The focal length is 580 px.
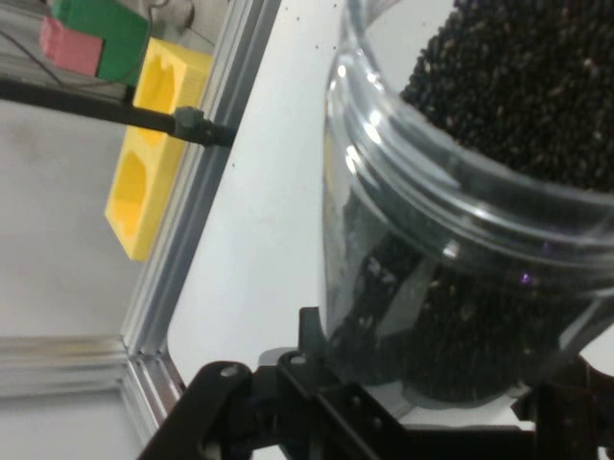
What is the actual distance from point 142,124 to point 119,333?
0.384 metres

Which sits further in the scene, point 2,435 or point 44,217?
point 44,217

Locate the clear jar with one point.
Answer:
(452, 241)

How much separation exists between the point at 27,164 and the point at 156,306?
25.94 inches

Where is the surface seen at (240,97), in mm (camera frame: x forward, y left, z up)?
(718, 83, 164)

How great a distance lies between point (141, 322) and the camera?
79.9 centimetres

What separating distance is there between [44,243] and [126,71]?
104.1 cm

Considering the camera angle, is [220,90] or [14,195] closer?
[220,90]

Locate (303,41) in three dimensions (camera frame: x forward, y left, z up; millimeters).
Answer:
(524, 3, 169)

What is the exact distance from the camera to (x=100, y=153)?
143.8 centimetres

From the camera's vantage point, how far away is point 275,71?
1.816 ft

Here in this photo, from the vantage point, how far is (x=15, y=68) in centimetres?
177.1

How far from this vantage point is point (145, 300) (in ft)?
2.616

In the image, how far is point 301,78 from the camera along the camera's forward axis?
52.2 cm

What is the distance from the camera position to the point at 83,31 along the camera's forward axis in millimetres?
1801

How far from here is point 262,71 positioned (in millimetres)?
573

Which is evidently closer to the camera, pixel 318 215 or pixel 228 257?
pixel 318 215

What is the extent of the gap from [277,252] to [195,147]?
0.274m
